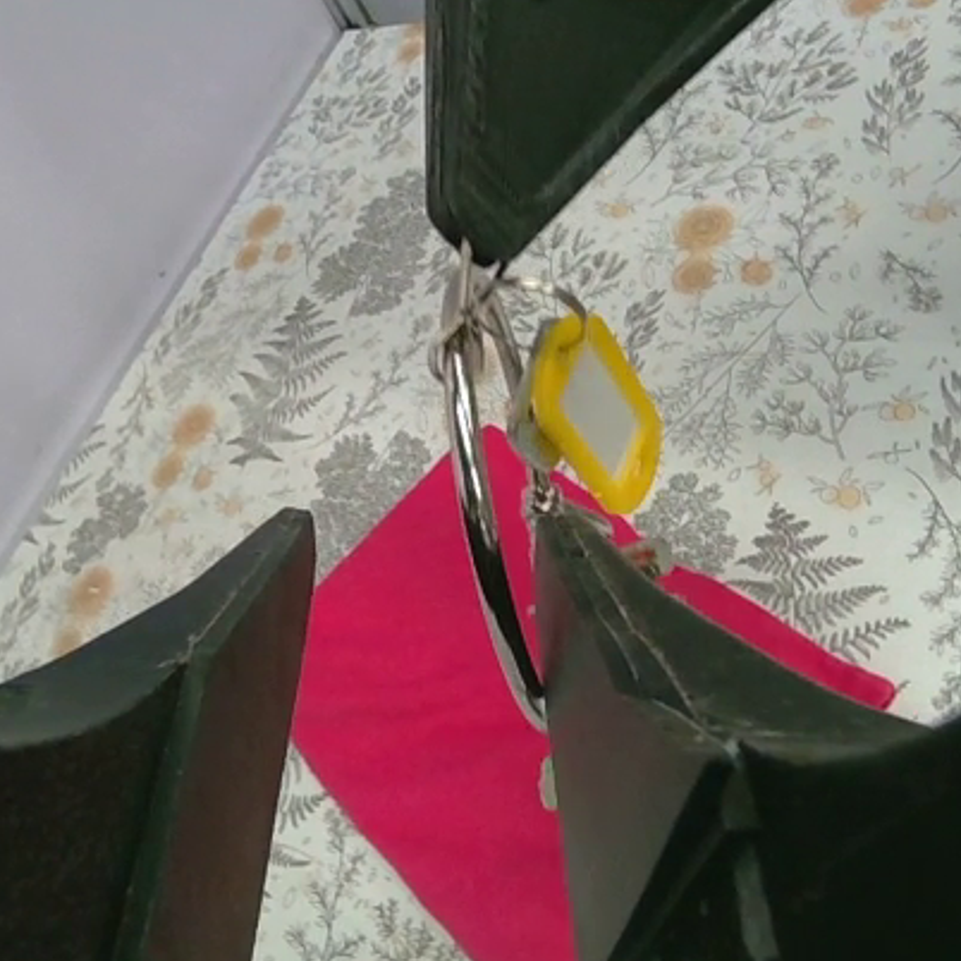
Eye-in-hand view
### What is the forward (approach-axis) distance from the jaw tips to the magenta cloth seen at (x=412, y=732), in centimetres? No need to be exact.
approximately 11 cm

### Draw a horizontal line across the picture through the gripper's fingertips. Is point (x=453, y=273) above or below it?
above

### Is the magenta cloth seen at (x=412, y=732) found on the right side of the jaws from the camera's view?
no

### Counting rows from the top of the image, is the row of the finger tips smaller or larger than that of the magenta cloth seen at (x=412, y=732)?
smaller

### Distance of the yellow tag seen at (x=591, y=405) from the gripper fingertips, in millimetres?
approximately 35 mm

